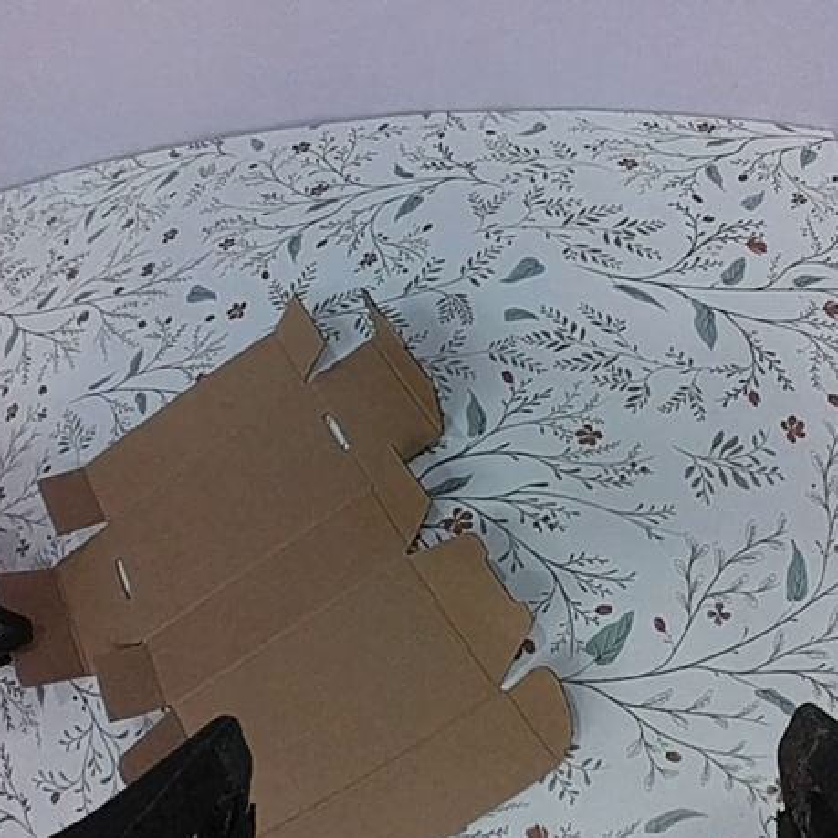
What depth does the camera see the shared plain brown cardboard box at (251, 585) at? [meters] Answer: around 0.34 m
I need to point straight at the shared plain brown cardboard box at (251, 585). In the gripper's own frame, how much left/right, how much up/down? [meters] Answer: 0.15 m to the left, then 0.14 m down
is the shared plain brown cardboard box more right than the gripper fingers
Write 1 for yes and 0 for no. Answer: 0
